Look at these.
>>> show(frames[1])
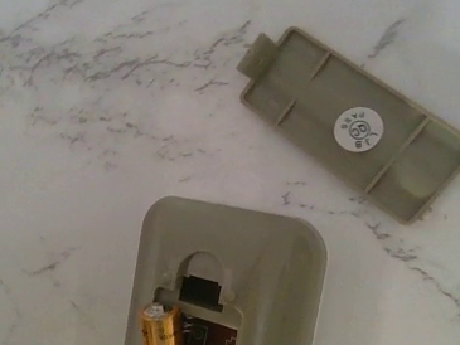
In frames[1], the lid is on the right.
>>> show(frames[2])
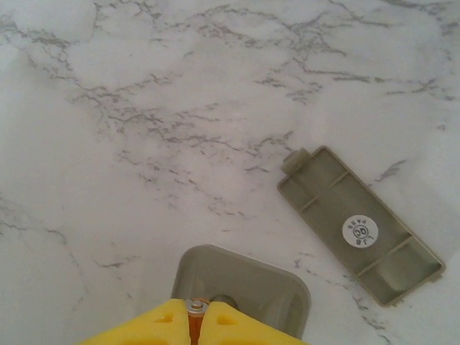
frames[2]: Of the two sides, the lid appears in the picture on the right.
